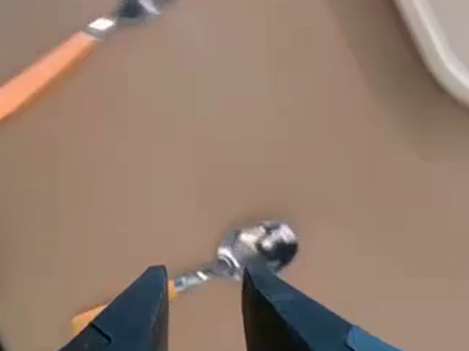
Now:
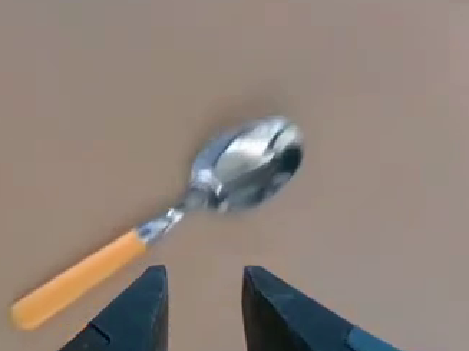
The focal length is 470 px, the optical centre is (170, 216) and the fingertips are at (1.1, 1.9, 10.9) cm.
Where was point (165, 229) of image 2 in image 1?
[194, 284]
